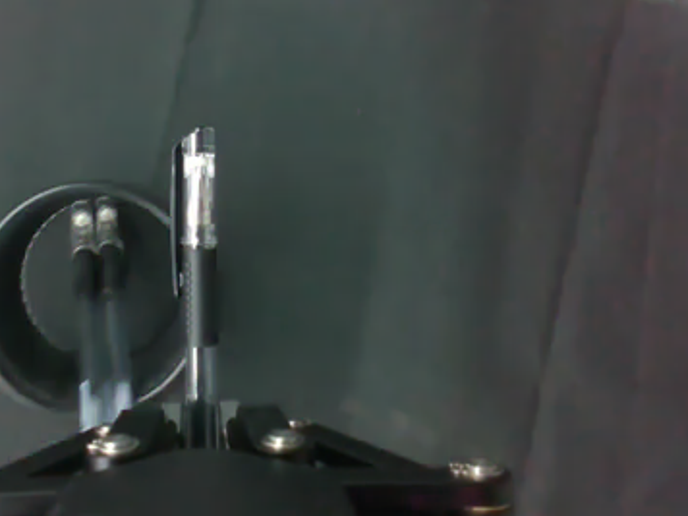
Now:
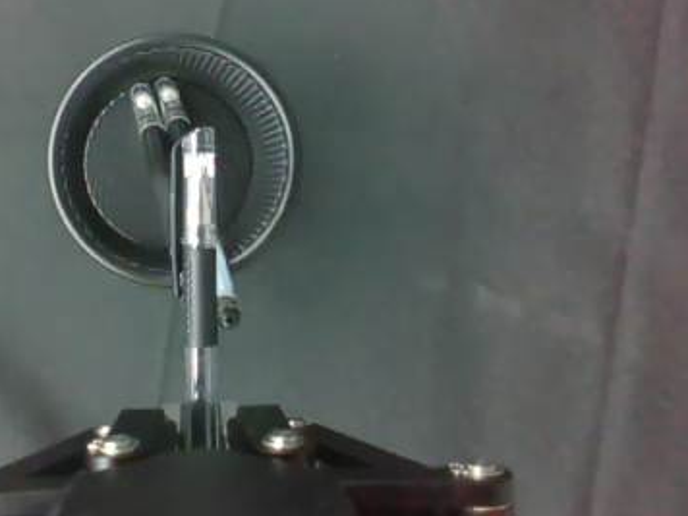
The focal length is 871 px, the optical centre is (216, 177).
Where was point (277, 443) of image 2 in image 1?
on the gripper
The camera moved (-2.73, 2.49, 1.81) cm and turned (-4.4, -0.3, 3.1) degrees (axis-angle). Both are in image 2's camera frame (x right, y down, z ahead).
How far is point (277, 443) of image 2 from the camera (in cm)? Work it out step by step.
Match in image 1: it moves with the camera, so can't triangulate
Depth ~ 13.3 cm
